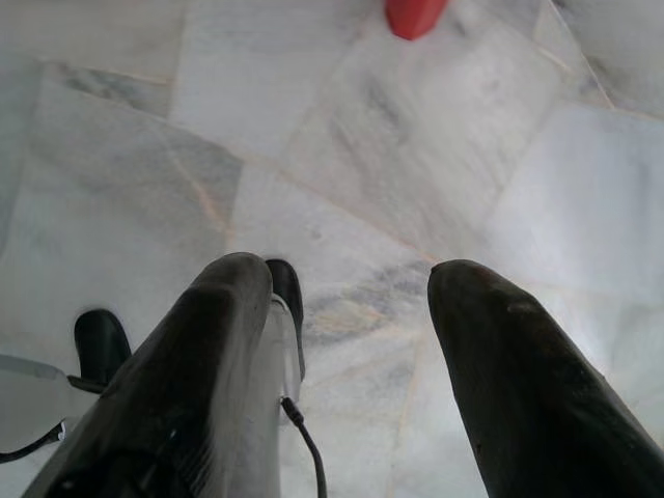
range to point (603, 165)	66.0 centimetres
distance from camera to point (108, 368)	61.9 centimetres
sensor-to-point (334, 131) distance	64.4 centimetres
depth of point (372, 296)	65.2 centimetres
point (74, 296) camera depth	63.8 centimetres
